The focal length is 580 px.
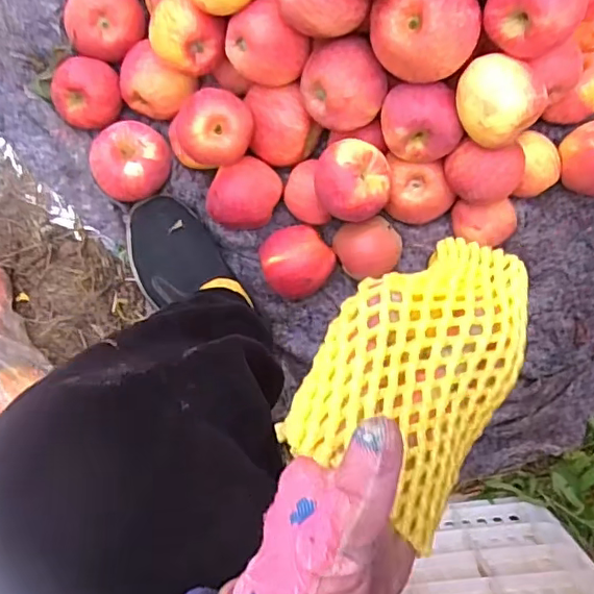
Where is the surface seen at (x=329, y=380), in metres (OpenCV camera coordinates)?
(0.013, 0.034, 0.236)

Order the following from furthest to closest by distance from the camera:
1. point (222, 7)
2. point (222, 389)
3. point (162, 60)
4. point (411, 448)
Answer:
point (162, 60)
point (222, 7)
point (222, 389)
point (411, 448)

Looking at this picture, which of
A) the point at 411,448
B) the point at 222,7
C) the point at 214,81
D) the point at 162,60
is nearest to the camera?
the point at 411,448

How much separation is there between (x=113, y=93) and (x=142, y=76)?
0.164 ft

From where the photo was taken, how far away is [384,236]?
2.061 feet

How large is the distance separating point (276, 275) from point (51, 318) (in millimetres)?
276

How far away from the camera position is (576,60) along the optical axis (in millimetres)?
528

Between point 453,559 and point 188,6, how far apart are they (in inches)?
23.50

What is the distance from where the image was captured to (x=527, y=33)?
1.528 ft

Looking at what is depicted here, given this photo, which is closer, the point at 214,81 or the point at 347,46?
the point at 347,46

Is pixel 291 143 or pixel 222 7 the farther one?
pixel 291 143

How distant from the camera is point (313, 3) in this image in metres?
0.49

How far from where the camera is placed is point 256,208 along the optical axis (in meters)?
0.62

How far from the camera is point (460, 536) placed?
638mm

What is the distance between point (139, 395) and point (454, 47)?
1.232 feet

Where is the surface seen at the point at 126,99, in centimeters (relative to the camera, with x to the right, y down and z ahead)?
(-18.6, -21.5, 63.8)

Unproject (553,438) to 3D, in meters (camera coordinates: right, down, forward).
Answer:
(0.301, 0.165, 0.675)

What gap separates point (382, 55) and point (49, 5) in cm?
38.6

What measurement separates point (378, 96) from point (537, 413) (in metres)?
0.40

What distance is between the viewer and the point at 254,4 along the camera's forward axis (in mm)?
541

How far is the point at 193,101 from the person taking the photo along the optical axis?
0.58 m

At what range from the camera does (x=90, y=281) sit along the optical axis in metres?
0.68

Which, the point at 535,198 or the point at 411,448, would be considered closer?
the point at 411,448
